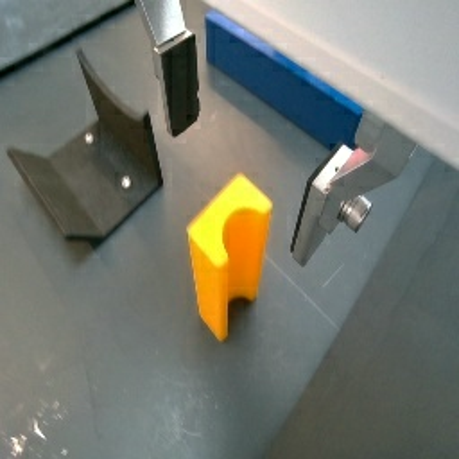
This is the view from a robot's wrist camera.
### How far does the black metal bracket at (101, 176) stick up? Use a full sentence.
In this pose, the height of the black metal bracket at (101, 176) is 0.060 metres.

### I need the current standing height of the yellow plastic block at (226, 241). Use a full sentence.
As it sits, the yellow plastic block at (226, 241) is 0.100 metres tall.

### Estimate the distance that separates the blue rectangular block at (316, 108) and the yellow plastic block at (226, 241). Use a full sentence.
Taking depth into account, the blue rectangular block at (316, 108) and the yellow plastic block at (226, 241) are 0.204 metres apart.

